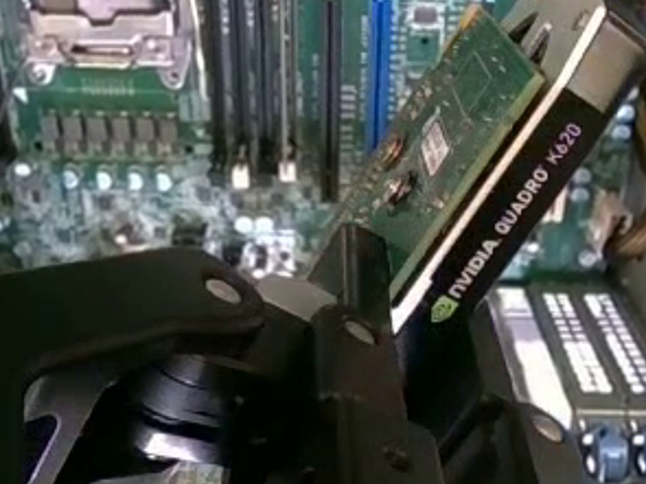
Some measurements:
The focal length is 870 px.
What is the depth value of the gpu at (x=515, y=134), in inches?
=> 5
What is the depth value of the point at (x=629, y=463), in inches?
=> 13
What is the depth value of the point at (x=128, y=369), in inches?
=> 4
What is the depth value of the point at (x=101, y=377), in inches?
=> 4
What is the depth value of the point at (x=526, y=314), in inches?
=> 16
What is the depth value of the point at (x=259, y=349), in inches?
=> 4
